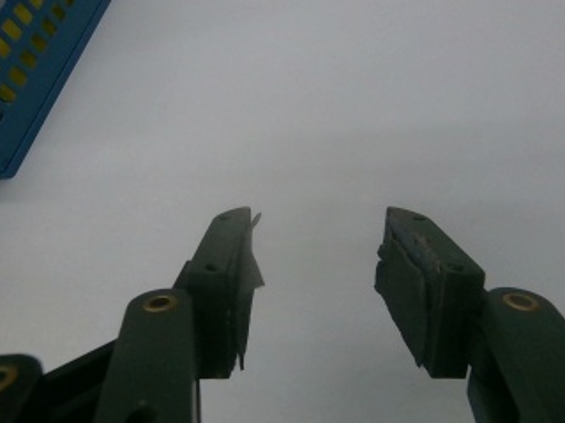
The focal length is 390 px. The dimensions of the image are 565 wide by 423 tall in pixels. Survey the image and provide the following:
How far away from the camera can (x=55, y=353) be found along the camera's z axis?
0.608ft

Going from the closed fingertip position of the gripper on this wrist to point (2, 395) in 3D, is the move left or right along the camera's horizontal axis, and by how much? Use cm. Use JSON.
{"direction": "left", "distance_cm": 4.6}

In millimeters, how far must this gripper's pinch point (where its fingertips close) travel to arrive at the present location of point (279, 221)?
73

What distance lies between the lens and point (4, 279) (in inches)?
8.68

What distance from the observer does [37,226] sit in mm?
233

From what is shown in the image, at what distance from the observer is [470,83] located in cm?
19.0

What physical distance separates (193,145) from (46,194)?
4.10 inches

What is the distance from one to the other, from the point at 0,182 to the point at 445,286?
30.2cm

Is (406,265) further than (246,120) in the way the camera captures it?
No

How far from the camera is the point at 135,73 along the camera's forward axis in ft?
0.920

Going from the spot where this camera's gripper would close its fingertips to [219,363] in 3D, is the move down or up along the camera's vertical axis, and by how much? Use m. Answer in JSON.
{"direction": "down", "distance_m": 0.023}

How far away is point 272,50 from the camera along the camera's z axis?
24.7 centimetres

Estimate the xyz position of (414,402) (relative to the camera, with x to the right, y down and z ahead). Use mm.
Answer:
(46, 67, 133)

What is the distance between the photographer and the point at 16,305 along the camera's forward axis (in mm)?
208

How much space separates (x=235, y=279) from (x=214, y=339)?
12 mm

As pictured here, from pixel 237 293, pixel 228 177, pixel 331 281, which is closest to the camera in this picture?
pixel 237 293

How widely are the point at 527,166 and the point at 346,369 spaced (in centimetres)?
11.3

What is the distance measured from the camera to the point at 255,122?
22.0 centimetres

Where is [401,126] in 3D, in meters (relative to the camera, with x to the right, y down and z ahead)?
(0.059, -0.042, 0.190)

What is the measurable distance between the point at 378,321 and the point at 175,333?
10.7 centimetres

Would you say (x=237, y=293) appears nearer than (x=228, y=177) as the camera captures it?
Yes

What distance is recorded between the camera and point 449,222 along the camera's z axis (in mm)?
160

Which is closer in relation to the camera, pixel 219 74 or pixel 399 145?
pixel 399 145

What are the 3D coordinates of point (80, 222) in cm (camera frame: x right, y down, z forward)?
(-11.8, 0.7, 22.4)

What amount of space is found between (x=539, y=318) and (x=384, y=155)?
0.424 feet

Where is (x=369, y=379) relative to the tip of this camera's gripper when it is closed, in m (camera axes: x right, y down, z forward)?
(0.023, 0.055, 0.028)

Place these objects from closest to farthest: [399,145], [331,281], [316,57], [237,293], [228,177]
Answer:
[237,293], [331,281], [399,145], [228,177], [316,57]
